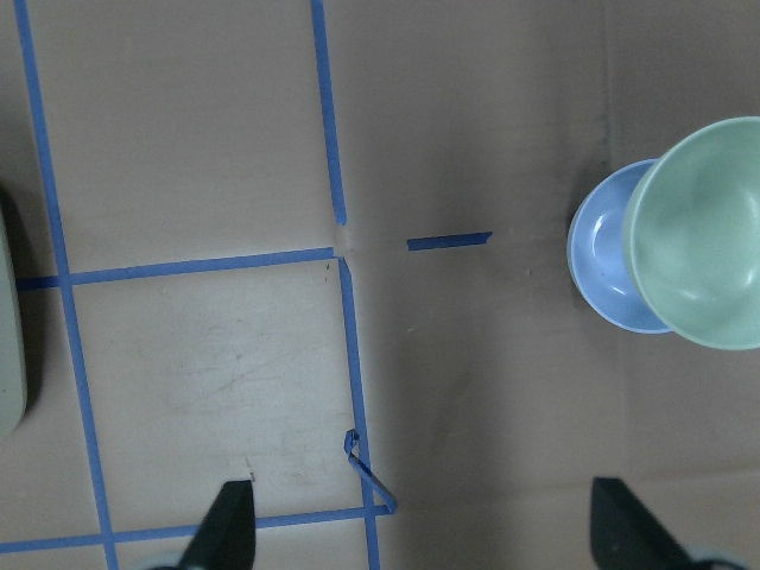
How far ahead of the fingertips, along the approach axis, is the blue bowl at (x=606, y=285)? No need to be exact.
31 cm
what in-plane offset gets the end effector aligned with the blue bowl in the wrist cam view
No need to be exact.
right 18 cm, up 3 cm
